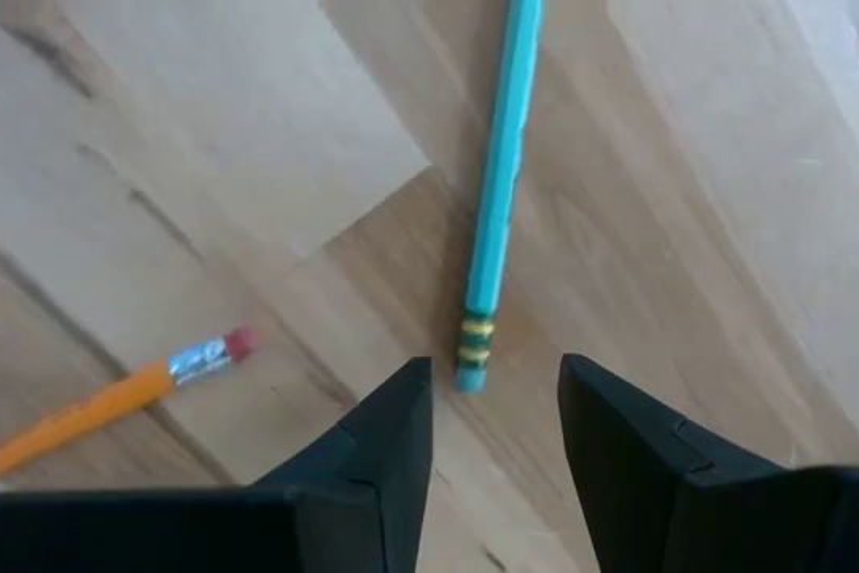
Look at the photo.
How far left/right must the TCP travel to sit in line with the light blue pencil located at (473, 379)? I'd say 0.3 cm left.
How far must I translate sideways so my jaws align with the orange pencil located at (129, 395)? 8.5 cm left to line up with the orange pencil located at (129, 395).
